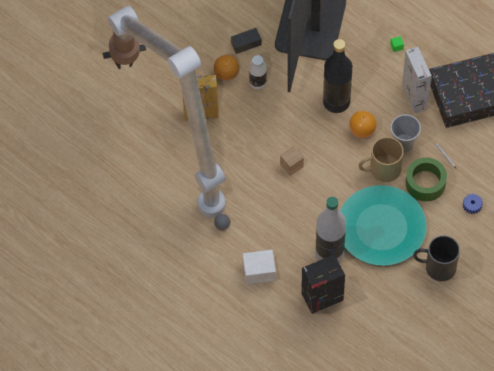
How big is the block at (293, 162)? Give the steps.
Actual size ≈ 6.0 cm
Edges: (286, 152), (298, 170)
Size in the image = √((298 − 286)² + (170 − 152)²) = 22 px
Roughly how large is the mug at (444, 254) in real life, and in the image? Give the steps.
Actual size ≈ 11.1 cm
Edges: (426, 270), (457, 243)
Size in the image = √((457 − 426)² + (270 − 243)²) = 41 px
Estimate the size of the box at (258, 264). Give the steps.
Actual size ≈ 8.1 cm
Edges: (257, 251), (261, 282)
Size in the image = √((261 − 257)² + (282 − 251)²) = 31 px
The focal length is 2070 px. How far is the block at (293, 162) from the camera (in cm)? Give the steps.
Distance from the camera = focal length × actual size ÷ size in the image = 2070 × 6.0 ÷ 22 = 564.5 cm
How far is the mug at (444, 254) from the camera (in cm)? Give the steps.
Distance from the camera = focal length × actual size ÷ size in the image = 2070 × 11.1 ÷ 41 = 560.4 cm
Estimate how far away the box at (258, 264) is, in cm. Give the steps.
Distance from the camera = focal length × actual size ÷ size in the image = 2070 × 8.1 ÷ 31 = 540.9 cm
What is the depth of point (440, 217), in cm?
552.5
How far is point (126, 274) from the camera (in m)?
5.46
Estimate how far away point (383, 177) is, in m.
5.55
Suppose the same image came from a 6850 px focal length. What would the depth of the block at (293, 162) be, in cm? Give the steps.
Distance from the camera = focal length × actual size ÷ size in the image = 6850 × 6.0 ÷ 22 = 1868.2 cm
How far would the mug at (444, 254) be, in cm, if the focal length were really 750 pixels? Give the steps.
Distance from the camera = focal length × actual size ÷ size in the image = 750 × 11.1 ÷ 41 = 203.0 cm
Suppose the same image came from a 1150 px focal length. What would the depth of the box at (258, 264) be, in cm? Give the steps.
Distance from the camera = focal length × actual size ÷ size in the image = 1150 × 8.1 ÷ 31 = 300.5 cm
